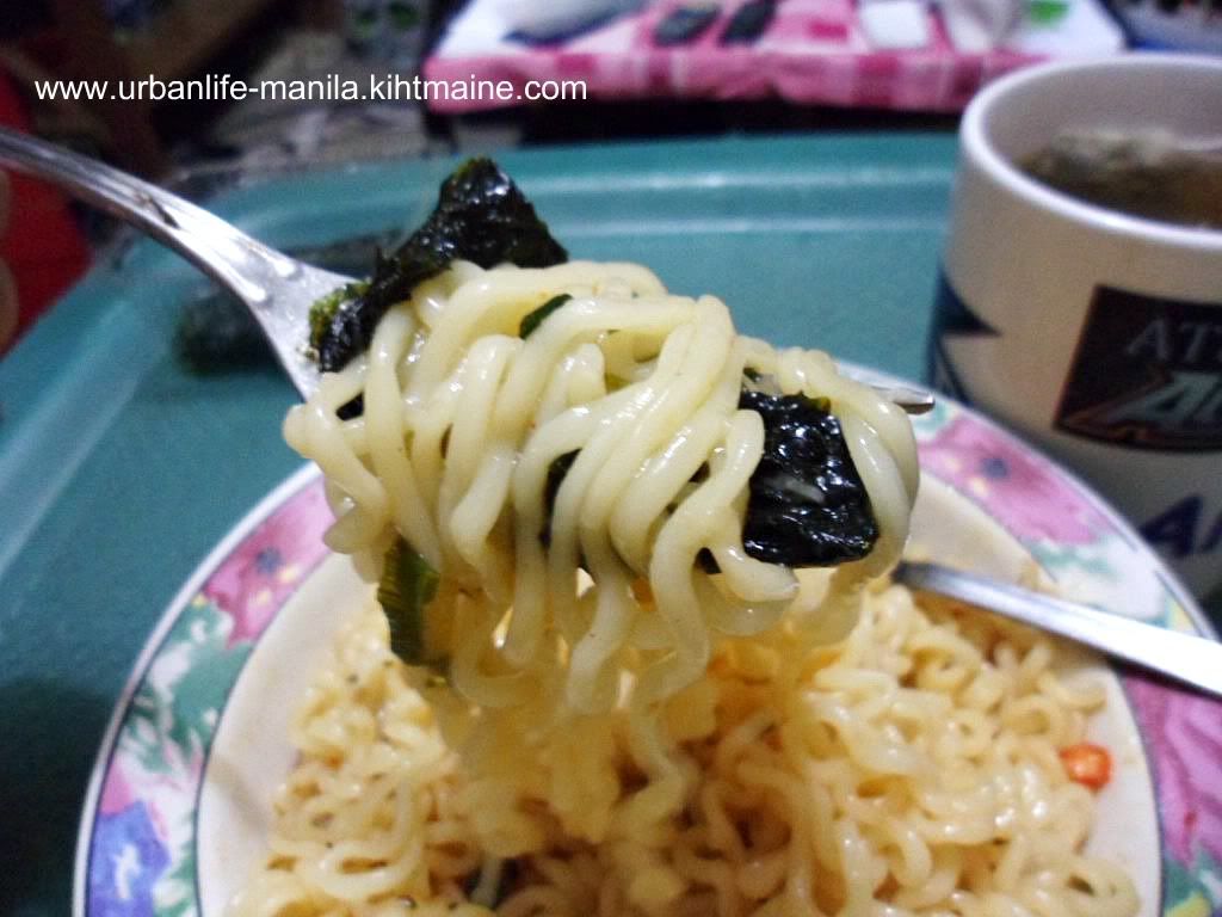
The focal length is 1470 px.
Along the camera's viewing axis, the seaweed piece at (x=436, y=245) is 16 cm out.
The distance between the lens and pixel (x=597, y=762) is 17 cm.
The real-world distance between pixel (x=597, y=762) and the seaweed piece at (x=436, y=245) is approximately 6 cm.
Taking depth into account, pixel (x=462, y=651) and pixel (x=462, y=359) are 3 cm apart.
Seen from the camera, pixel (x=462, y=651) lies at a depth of 16 cm.
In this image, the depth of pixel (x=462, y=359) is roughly 15 cm.
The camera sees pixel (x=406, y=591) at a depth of 15 cm.
